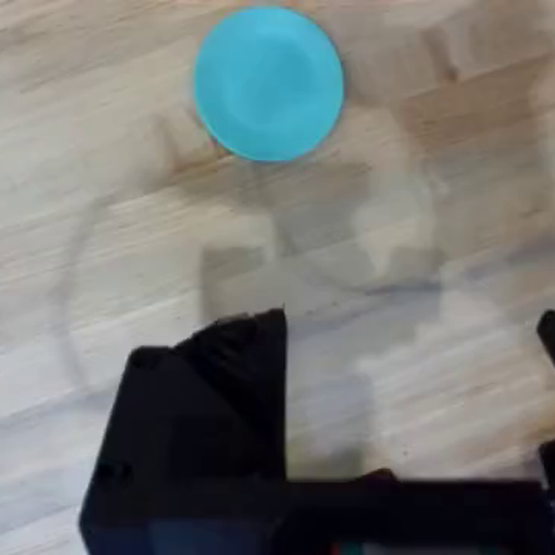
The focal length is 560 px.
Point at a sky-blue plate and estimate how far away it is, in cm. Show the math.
Position in the image: (269, 68)
Edge pixels: (195, 84), (343, 84)
Span in the image = 343 - 195 = 148 px
True span: about 11.3 cm
Depth = focal length * true span / span in the image = 560 * 11.3 / 148 = 42.8 cm
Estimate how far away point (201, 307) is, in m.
0.452
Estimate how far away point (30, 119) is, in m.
0.424
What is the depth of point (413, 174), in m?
0.455
